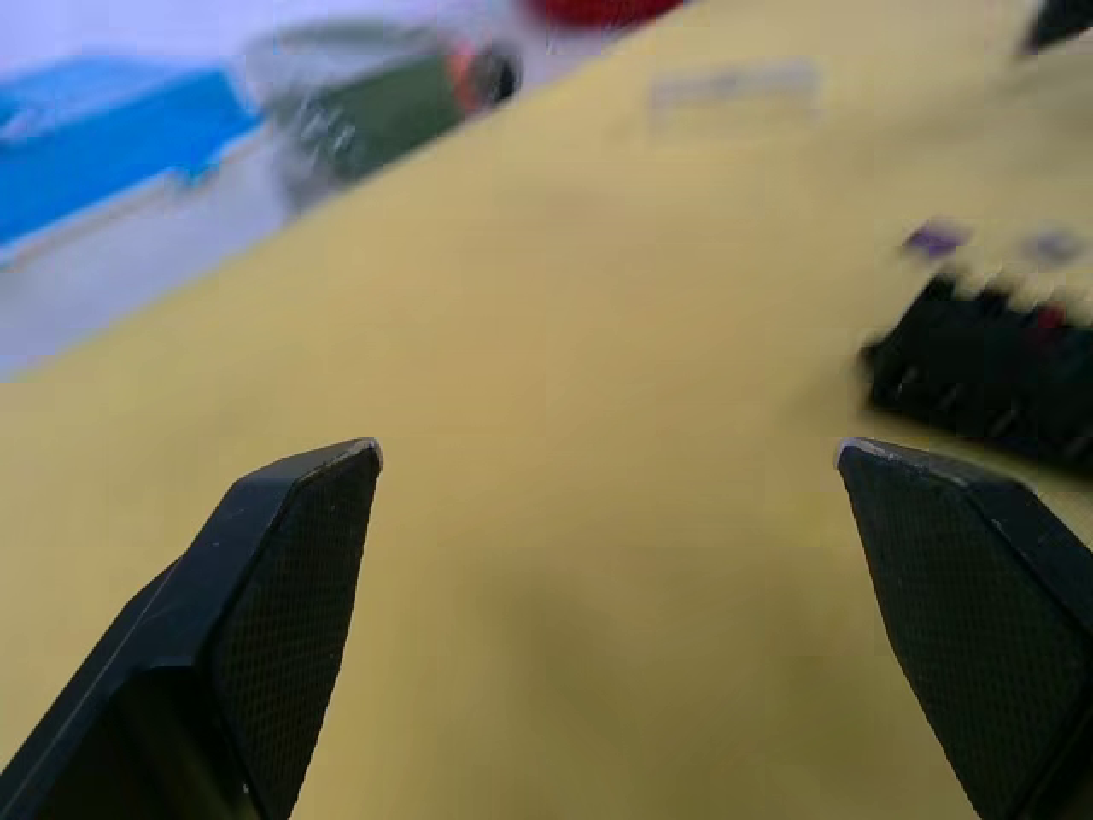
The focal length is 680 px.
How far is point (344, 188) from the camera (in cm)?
49.2
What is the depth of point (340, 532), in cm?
8.5
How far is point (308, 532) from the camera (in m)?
0.074
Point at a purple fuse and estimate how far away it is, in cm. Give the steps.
Pixel: (935, 240)
Edges: (914, 230), (959, 246)
Size in pixels = √((959 - 914)² + (246 - 230)²) = 48 px
Physical size ≈ 1.9 cm
Depth = focal length × physical size / size in pixels = 680 × 1.9 / 48 = 26.9 cm
